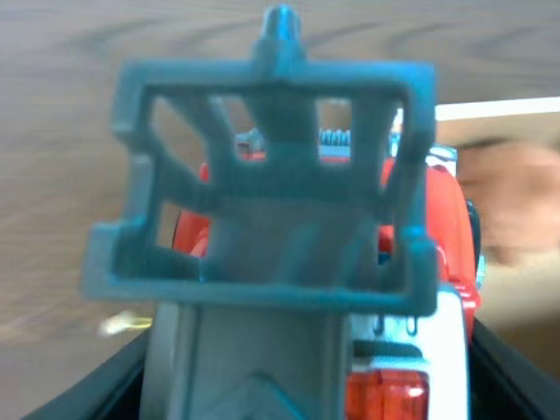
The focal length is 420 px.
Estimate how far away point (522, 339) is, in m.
0.312
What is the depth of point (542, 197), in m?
0.280
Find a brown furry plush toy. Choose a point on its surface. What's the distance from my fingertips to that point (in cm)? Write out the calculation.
Where the fingertips would meet: at (309, 338), depth: about 9.5 cm
Brown furry plush toy: at (529, 184), depth: about 28.2 cm
Ahead = object depth - fingertip depth = 28.2 - 9.5 = 18.7 cm
Right of the fingertips: about 14.8 cm
Down from the fingertips: about -3.8 cm
Straight-line distance = sqrt(ahead^2 + right^2 + down^2) = sqrt(18.7^2 + 14.8^2 + (-3.8)^2) = 24.1 cm
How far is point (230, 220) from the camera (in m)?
0.075
